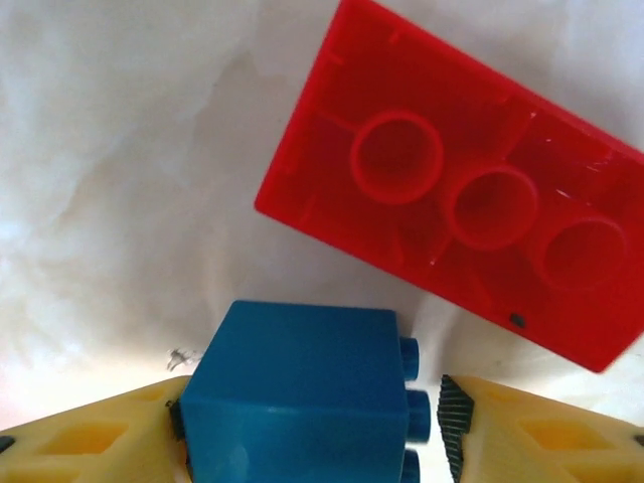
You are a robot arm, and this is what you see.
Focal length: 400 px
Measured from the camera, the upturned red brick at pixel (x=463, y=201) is 61 mm away.
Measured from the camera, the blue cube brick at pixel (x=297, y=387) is 69 mm away.
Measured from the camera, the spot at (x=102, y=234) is 91 mm away.
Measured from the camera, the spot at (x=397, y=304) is 91 mm away.
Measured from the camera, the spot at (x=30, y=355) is 108 mm away.
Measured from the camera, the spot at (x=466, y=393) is 79 mm away.
